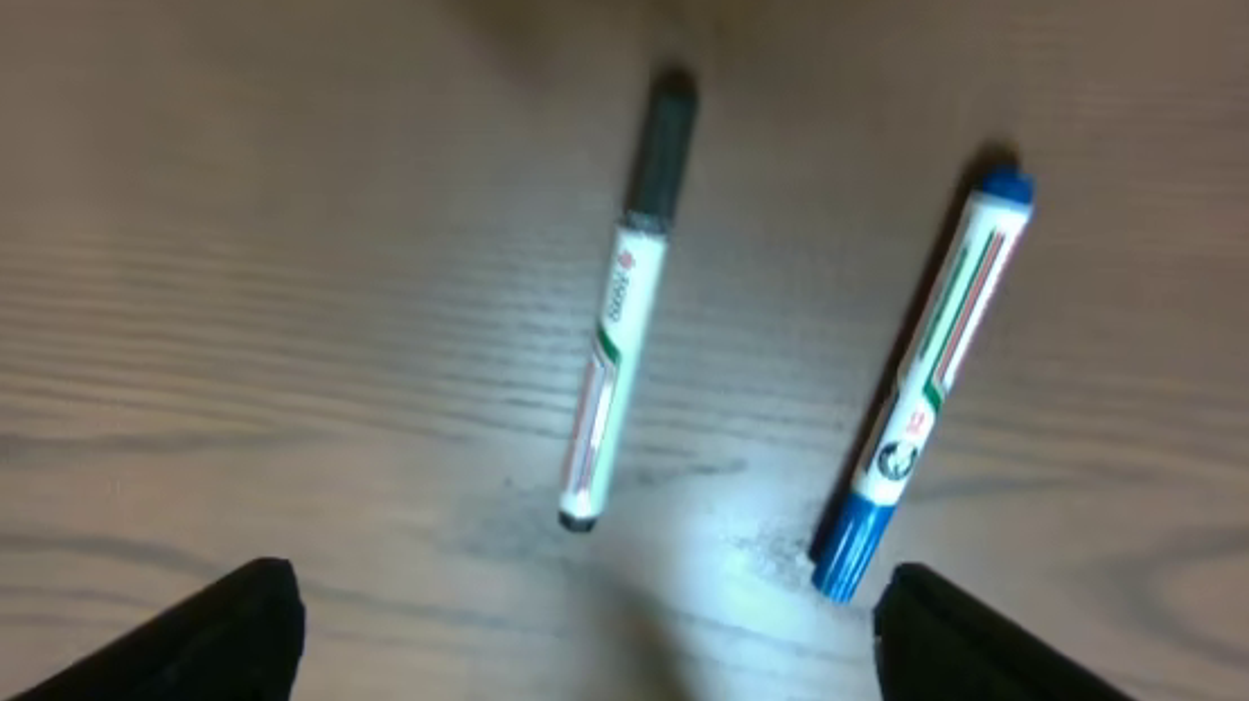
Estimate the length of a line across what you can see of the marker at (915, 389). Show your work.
Real size ≈ 13.7 cm
Opposite edges: (823, 591), (1016, 171)
Size in pixels = sqrt((1016 - 823)^2 + (591 - 171)^2) = 462 px
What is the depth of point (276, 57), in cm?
20.6
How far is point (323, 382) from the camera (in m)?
0.24
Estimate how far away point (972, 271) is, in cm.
19.7
